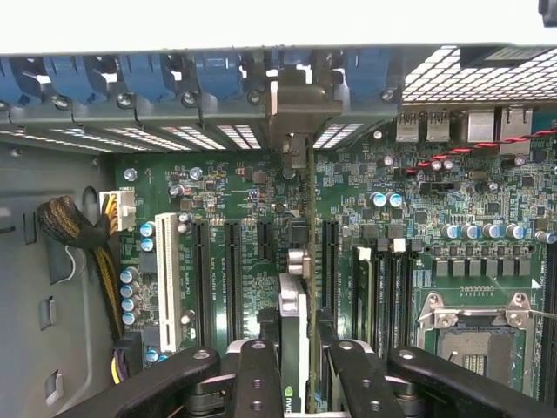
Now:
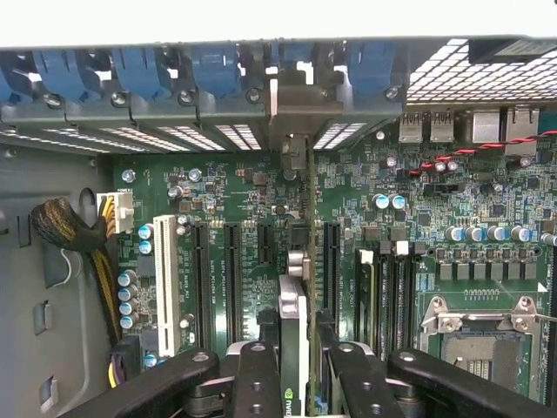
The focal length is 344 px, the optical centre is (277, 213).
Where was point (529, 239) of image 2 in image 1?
[523, 236]
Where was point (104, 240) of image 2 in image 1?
[107, 238]
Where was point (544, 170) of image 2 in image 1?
[538, 169]
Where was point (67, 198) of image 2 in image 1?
[71, 196]
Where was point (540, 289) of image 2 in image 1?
[533, 285]
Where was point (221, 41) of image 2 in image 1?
[225, 48]
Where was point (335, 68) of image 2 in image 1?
[333, 69]
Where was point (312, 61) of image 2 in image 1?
[311, 64]
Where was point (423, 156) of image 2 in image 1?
[419, 155]
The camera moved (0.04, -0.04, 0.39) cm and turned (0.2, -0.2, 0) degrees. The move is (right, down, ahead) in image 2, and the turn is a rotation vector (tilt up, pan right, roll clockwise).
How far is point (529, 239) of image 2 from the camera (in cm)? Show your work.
In image 1: (523, 236)
Lens distortion: small
Without the rotation = (523, 236) rotated by (-0.2, 0.2, 0) degrees = (525, 237)
Disparity in x = 525 − 529 = -4 px, too small to triangulate
Depth by eye ≈ 21.0 cm
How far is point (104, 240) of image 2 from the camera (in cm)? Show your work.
In image 1: (107, 238)
Lens distortion: small
Without the rotation = (107, 238) rotated by (-0.2, 0.2, 0) degrees = (108, 239)
Disparity in x = 108 − 104 = 4 px, too small to triangulate
Depth by eye ≈ 17.2 cm
